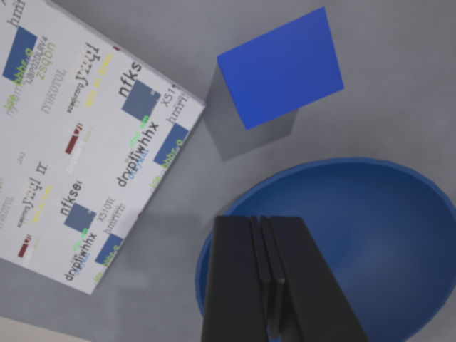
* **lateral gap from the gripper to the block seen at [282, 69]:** right: 0.6 in
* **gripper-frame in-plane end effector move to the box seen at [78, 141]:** left: 4.1 in, then up: 0.5 in
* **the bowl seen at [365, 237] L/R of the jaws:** right
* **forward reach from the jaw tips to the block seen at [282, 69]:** 2.1 in
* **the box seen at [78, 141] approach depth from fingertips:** 3.4 in
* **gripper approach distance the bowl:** 4.4 in
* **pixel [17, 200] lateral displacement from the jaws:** left: 6.0 in
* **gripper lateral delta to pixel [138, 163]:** left: 2.7 in
